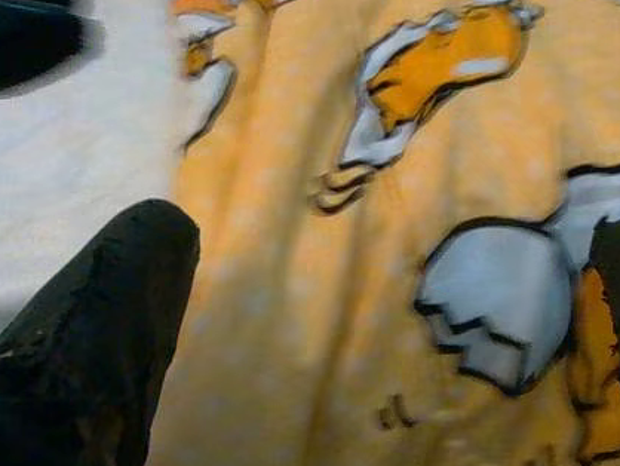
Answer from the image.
- From where the camera sits, does the surface at column 190, row 39 lie nearer than the surface at column 561, row 270?
- no
- How far apart are the surface at column 530, row 141 and the surface at column 198, row 391 in real space, point to point? Roughly is fine.
- approx 222mm
- What depth would a depth sensor at the camera report for the surface at column 285, row 115? Roughly is fine.
- It's about 389mm away.
- Tell me the distance from the camera to the surface at column 530, row 141. Roughly is fine.
- Estimated at 318mm.
- what depth is the surface at column 295, row 374 at
Roughly is fine.
- Close to 337mm.
- Need depth of the surface at column 402, row 392 from the camera. Roughly is fine.
- Maybe 338mm.
- For this image, determine the depth of the surface at column 198, row 391. Roughly is fine.
- Roughly 331mm from the viewpoint.
